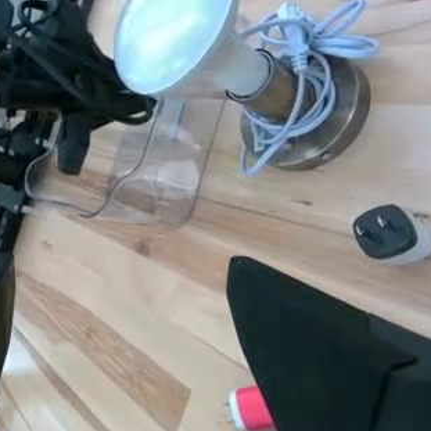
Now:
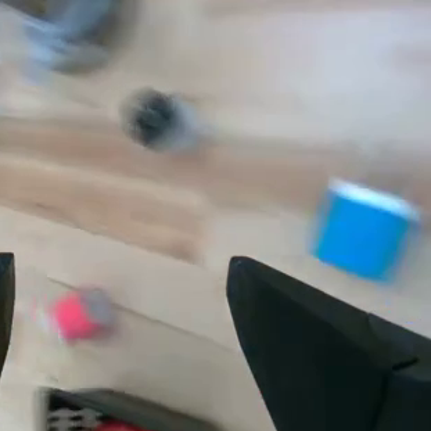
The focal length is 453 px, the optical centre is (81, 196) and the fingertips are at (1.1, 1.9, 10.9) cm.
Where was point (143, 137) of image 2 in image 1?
[363, 244]
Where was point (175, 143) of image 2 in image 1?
[399, 255]
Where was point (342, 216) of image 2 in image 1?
out of view
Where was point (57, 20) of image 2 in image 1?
[288, 122]
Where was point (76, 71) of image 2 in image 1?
[293, 168]
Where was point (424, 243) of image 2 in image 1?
out of view
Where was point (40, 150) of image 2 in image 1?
[241, 234]
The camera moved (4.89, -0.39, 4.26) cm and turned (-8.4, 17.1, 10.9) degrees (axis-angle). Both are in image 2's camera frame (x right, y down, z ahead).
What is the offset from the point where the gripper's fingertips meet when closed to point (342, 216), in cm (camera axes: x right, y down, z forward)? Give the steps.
Same point in image 1: out of view, so can't triangulate
Depth by eye ≈ 20.7 cm
Right of the camera ≈ 12.1 cm
Down from the camera ≈ 1.0 cm
Offset = (right, down, depth) − fingertips = (12.1, 1.0, 20.7) − (1.1, 1.9, 10.9) = (11.0, -0.9, 9.8) cm
Between the fingers? no
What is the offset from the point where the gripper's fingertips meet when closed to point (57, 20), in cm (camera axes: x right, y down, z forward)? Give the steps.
Same point in image 1: (288, 122)
Lens distortion: small
Without the rotation = (288, 122) rotated by (8.4, -17.1, -10.9) degrees = (123, 36)
Disparity in x = 123 − 57 = 66 px
Pixels from centre = 123 − 81 = 42 px
Depth = (focal length × move right − pixels from centre × move ahead) / disparity = (453 × 4.89 − 42 × 4.26) / 66 = (2215.17 − 178.92) / 66 = 2036.25 / 66 = 30.9 cm
Right of the camera = (x − centre x) × depth / focal length = (57 − 81) × 30.9 / 453 = -1.6 cm
Down from the camera = (y − centre y) × depth / focal length = (20 − 196) × 30.9 / 453 = -12.0 cm
Offset = (right, down, depth) − fingertips = (-1.6, -12.0, 30.9) − (1.1, 1.9, 10.9) = (-2.7, -13.9, 20.0) cm
Between the fingers? no
